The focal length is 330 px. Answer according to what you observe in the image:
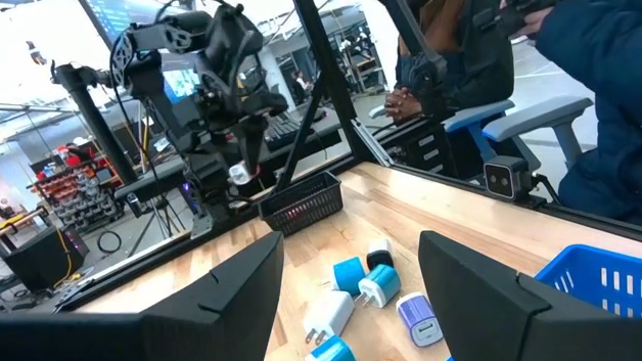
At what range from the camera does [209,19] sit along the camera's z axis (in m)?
0.506

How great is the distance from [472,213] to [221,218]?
52.0 centimetres

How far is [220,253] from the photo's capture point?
63.7 centimetres

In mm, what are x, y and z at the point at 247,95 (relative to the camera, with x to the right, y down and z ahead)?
(-104, -121, 474)

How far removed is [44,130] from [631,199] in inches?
187.89

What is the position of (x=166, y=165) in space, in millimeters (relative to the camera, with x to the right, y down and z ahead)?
(-501, -49, 1072)

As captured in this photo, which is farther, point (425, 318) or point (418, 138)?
point (418, 138)

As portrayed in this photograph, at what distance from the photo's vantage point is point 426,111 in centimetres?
85.1

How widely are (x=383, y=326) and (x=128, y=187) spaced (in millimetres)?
1034

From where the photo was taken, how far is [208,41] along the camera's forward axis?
0.483 m

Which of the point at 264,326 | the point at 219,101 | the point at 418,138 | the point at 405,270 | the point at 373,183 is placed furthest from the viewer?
the point at 418,138

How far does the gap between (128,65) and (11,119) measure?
4.150 meters

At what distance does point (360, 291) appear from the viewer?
0.363 metres

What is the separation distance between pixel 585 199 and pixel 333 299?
45.3 centimetres

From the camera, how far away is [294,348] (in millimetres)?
332

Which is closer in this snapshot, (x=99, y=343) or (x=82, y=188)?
(x=99, y=343)

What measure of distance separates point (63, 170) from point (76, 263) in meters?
1.069

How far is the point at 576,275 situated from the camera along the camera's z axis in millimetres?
239

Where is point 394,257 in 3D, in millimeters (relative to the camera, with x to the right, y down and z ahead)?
(91, 95, 409)

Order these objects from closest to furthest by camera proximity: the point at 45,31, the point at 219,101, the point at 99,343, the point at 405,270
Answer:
1. the point at 99,343
2. the point at 405,270
3. the point at 219,101
4. the point at 45,31

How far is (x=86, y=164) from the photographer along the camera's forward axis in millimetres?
3829

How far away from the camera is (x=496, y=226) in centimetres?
38.5

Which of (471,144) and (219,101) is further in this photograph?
(471,144)
